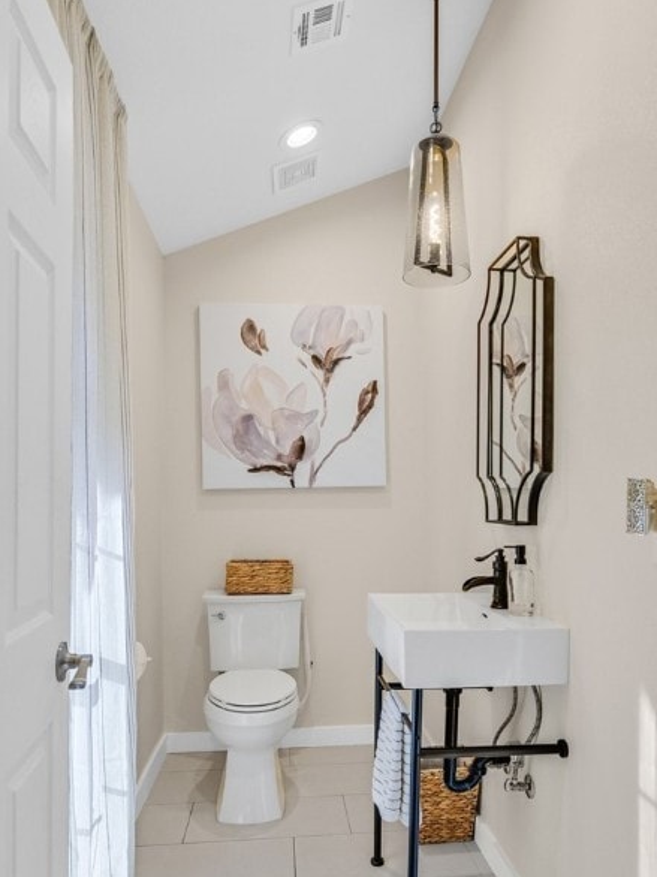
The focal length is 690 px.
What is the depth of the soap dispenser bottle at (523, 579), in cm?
198.3
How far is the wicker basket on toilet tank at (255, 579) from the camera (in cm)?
316.4
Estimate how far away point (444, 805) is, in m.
2.469
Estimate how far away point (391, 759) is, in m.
2.008
